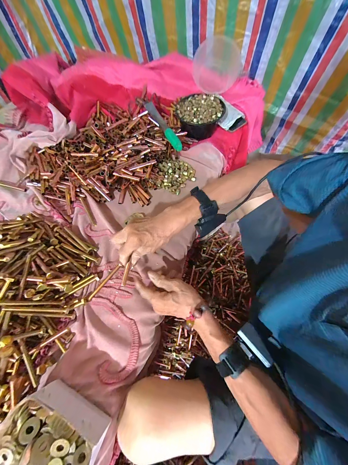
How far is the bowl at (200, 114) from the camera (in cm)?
61.1
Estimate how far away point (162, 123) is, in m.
0.560
